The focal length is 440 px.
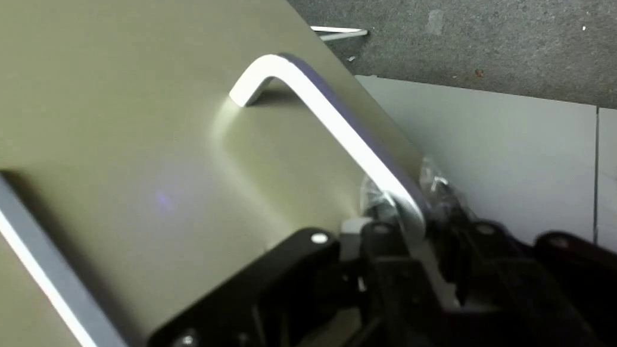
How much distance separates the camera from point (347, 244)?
12.9cm

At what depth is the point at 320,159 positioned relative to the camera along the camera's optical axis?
191mm

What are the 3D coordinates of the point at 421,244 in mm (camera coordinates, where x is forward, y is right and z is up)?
(156, 41, -25)

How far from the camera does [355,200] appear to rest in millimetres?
183

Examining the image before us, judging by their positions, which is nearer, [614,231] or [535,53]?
[614,231]

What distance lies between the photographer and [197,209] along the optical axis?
156mm

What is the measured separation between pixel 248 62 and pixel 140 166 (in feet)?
0.257

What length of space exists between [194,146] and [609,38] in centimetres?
125.4

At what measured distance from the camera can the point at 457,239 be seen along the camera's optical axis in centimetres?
13.3

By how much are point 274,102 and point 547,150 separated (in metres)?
0.648

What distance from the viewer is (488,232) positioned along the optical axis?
126mm

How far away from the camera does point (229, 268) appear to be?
147 millimetres

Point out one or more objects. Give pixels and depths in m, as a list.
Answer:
- handle [350,134]: 0.169 m

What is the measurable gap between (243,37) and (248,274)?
143 mm

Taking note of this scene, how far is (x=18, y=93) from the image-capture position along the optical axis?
0.149 m

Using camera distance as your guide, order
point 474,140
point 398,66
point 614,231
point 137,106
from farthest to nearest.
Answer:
point 398,66 > point 474,140 > point 614,231 > point 137,106

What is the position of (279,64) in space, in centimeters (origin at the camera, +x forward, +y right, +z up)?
(17.5, -1.2, 4.4)

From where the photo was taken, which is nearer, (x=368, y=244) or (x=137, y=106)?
(x=368, y=244)
